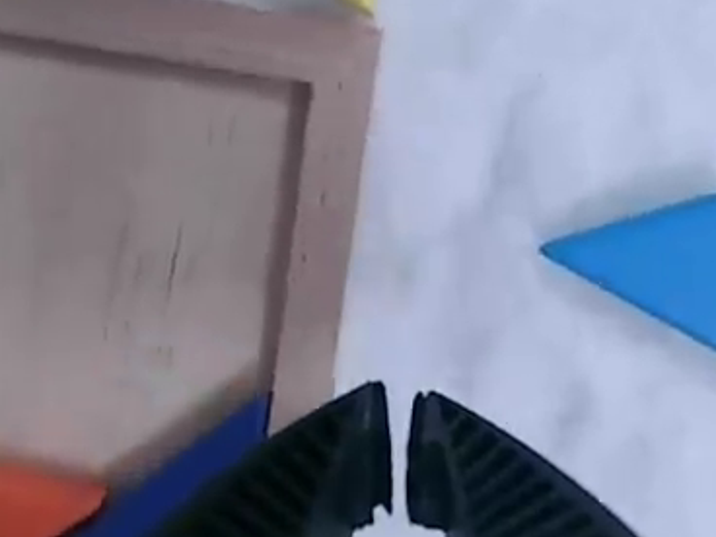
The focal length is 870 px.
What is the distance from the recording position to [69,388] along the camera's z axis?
16.3 centimetres

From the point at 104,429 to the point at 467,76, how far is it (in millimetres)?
90

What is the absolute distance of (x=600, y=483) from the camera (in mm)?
156

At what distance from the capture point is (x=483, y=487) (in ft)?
0.35

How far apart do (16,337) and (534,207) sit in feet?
0.31

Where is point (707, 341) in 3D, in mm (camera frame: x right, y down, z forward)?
(59, 12, 143)

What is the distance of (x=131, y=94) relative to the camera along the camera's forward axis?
154 millimetres

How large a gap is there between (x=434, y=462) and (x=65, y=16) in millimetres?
95

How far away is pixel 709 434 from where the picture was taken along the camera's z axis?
153mm

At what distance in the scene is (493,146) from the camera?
0.490 ft

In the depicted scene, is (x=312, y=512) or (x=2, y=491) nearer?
(x=312, y=512)

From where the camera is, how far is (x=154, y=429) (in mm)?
162

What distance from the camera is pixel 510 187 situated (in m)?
0.15

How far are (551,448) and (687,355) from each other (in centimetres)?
2.9

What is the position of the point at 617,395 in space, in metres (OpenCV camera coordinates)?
(0.046, 0.023, 0.153)

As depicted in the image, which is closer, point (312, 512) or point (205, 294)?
point (312, 512)

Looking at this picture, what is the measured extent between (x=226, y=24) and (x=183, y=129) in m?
0.02

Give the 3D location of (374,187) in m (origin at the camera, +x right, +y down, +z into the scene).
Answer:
(0.003, -0.014, 0.153)

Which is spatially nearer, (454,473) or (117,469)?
(454,473)

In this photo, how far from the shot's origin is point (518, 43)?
14.7 cm
